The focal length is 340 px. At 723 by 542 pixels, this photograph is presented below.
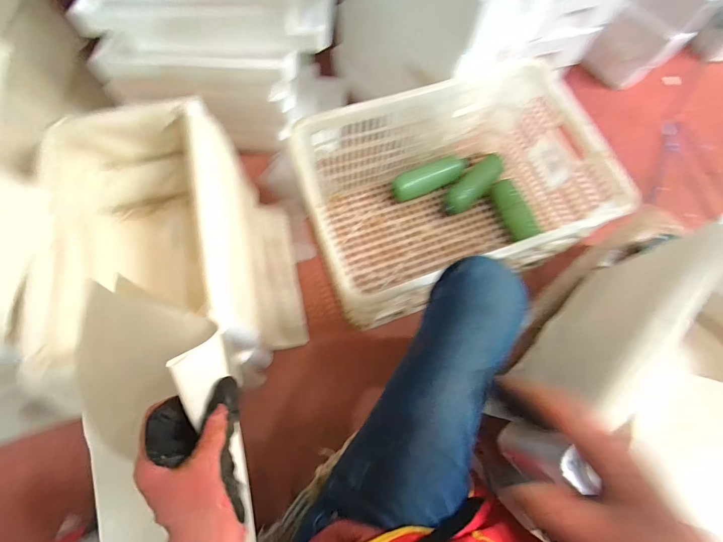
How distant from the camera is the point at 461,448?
426 mm

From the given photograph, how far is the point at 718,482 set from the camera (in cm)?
52.6

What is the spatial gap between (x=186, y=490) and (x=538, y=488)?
24.3 cm

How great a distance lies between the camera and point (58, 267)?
55.6 cm

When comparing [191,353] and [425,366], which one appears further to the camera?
[425,366]

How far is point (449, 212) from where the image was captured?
3.150 feet

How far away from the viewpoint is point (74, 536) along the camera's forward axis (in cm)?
56.3

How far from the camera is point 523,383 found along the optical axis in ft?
2.014

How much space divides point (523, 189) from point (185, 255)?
2.788 ft

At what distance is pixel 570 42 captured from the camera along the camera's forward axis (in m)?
0.894

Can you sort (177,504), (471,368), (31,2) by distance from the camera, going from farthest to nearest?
(31,2), (471,368), (177,504)

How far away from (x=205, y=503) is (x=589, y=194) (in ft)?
2.763

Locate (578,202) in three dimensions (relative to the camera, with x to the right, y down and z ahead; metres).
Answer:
(0.488, -0.153, 0.768)

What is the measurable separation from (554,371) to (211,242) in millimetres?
618

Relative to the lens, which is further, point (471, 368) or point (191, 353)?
point (471, 368)

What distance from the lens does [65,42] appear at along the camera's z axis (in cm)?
84.8

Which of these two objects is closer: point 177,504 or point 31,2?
point 177,504

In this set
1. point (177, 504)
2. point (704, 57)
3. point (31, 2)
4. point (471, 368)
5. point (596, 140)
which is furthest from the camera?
point (704, 57)

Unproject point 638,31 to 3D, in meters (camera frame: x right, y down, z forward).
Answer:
(0.868, -0.748, 1.071)

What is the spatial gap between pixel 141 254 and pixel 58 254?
0.452 feet

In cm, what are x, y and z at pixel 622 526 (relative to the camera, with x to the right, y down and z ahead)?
(15.5, 15.2, 20.4)

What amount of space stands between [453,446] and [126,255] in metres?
0.674

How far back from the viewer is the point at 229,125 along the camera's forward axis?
2.820 feet
